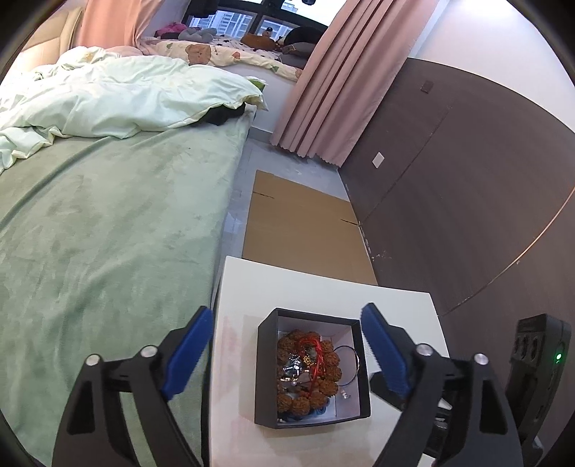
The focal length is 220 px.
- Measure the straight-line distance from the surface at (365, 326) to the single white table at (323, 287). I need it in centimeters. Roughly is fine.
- 23 cm.
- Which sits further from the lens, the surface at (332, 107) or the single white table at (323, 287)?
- The surface at (332, 107).
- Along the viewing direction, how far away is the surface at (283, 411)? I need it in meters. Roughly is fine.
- 0.17 m.
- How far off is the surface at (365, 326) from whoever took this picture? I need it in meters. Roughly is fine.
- 0.11 m.
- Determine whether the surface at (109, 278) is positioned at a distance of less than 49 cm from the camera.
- Yes.
